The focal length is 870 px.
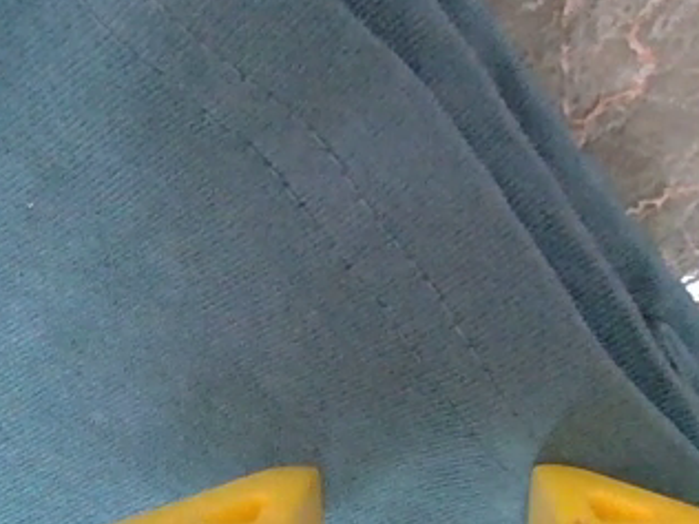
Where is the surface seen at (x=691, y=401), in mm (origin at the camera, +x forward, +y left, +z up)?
(94, -38, -15)

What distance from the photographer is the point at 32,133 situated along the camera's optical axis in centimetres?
9.2

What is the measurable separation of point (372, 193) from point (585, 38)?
0.027m

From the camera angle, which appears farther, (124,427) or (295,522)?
(124,427)

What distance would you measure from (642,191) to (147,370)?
5.9 centimetres

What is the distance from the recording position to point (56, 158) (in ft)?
0.303

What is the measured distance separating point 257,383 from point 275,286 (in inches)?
0.48

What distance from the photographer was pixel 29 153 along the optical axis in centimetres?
9.3

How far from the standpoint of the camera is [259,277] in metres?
0.095

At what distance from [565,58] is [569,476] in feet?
0.140

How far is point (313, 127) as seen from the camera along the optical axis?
0.287 feet

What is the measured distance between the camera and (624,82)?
0.088 meters

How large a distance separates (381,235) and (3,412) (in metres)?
0.050

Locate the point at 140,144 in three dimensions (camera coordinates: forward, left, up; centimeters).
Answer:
(9.1, 2.2, 1.2)

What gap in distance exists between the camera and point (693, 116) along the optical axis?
0.088 m

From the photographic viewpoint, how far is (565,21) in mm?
86

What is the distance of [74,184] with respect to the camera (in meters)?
0.094

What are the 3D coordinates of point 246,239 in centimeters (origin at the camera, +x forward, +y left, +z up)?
(9.3, 1.1, 0.2)

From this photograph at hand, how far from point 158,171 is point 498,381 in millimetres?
42

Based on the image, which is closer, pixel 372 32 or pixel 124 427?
pixel 372 32
